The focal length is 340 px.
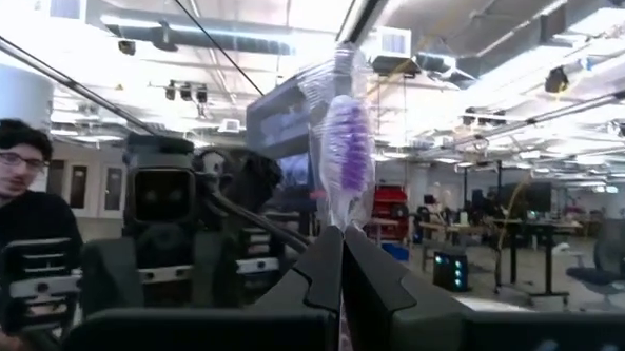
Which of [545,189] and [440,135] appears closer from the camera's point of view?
[545,189]

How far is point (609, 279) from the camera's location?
3501mm

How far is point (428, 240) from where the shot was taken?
17.485 ft

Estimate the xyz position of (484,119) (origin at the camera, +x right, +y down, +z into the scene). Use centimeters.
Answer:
(269.6, -87.4, 539.6)

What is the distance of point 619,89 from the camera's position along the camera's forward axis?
405.9 centimetres

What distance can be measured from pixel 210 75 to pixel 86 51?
1.521 metres

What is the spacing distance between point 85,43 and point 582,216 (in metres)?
6.717

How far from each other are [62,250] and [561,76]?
5272mm

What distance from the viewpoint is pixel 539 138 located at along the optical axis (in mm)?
5287

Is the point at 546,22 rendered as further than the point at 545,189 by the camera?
No

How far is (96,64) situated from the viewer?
3.964m

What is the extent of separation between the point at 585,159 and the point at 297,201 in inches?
230.23

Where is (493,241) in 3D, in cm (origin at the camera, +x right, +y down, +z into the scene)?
(256.4, 94.2, 483.3)

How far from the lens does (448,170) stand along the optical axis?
548.8 cm

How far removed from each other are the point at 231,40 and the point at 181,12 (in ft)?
1.670

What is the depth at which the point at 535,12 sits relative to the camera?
3.370 meters

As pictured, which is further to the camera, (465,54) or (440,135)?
(440,135)

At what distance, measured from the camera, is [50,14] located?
301.4cm

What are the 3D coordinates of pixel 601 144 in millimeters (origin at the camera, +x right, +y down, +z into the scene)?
(4339, -457, 5164)

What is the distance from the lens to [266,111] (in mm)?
1259

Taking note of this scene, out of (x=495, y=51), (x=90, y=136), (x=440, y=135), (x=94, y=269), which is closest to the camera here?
(x=94, y=269)

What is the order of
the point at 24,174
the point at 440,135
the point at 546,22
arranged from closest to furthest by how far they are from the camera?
1. the point at 24,174
2. the point at 546,22
3. the point at 440,135

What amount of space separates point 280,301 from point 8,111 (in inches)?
182.75
